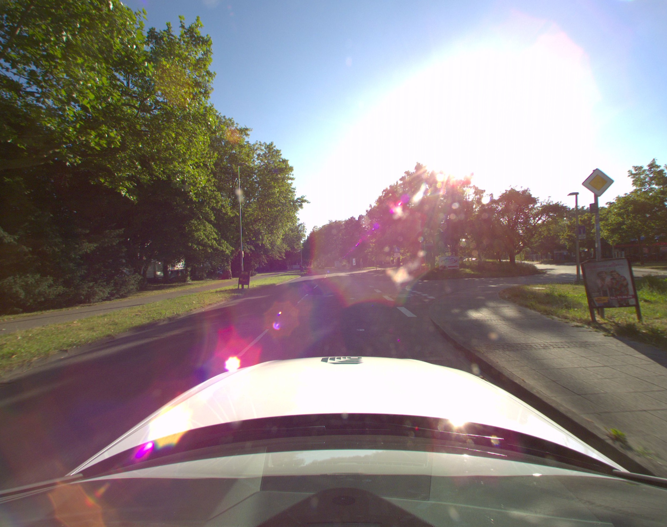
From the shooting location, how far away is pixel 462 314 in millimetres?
6935

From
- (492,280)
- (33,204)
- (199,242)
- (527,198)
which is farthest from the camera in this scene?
(527,198)

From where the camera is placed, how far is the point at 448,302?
8.98 meters

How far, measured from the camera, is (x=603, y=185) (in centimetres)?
503

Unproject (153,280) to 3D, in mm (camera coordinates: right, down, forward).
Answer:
(-19124, 1913, 25876)

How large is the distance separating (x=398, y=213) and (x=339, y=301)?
21091mm

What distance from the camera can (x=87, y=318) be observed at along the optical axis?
853cm

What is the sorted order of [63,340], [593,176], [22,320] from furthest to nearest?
1. [22,320]
2. [63,340]
3. [593,176]

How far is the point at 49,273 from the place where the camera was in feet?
36.4

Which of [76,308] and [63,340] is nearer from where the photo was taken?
[63,340]

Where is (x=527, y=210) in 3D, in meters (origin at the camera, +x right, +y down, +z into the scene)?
(20.69, -5.55, 27.23)

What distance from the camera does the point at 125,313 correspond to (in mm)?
9198

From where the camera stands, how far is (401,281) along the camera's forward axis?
20.0 m

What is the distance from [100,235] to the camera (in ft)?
46.4

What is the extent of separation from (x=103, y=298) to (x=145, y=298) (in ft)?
5.79

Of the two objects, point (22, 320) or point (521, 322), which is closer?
point (521, 322)

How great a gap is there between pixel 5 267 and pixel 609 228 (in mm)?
47067

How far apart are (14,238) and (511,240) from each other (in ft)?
121

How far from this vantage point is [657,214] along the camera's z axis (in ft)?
82.6

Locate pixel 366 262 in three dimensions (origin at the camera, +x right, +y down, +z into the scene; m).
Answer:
(7.29, 0.00, 64.90)

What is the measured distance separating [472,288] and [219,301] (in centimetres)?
1232

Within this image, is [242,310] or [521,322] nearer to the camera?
[521,322]

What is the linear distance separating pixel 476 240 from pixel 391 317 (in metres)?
26.2
